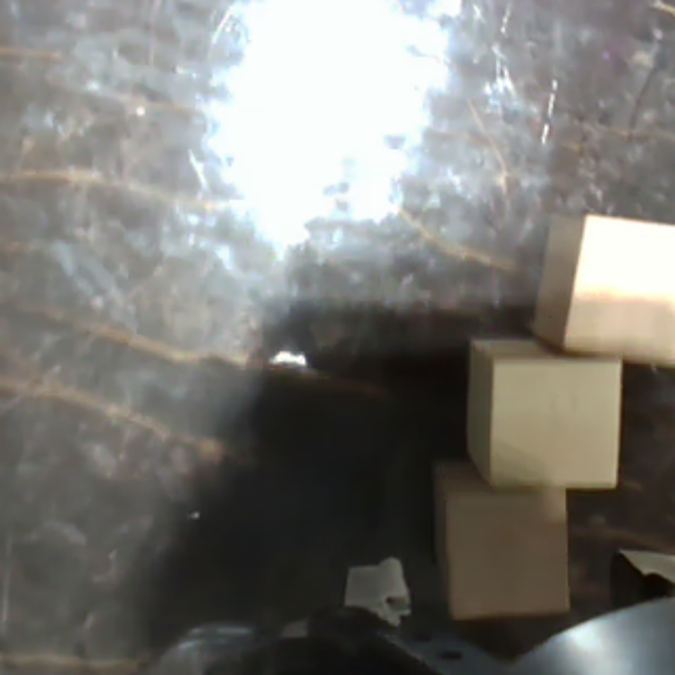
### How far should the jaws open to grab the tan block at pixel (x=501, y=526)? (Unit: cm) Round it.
Looks like 3 cm.

